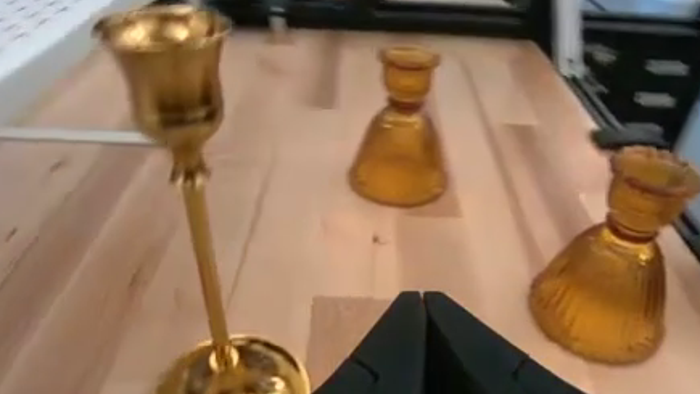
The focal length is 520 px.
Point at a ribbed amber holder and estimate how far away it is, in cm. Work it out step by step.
Position in the image: (601, 287)
Endpoints: (585, 358), (641, 147)
Size in the image = sqrt((641 - 585)^2 + (358 - 147)^2) = 218 px
Real size ≈ 11.1 cm
Distance = focal length * real size / size in the image = 520 * 11.1 / 218 = 26.5 cm
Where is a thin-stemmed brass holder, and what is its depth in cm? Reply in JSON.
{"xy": [235, 381], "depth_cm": 23.4}
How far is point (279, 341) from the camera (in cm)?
27.6
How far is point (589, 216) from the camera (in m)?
0.382
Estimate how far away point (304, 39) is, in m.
0.660
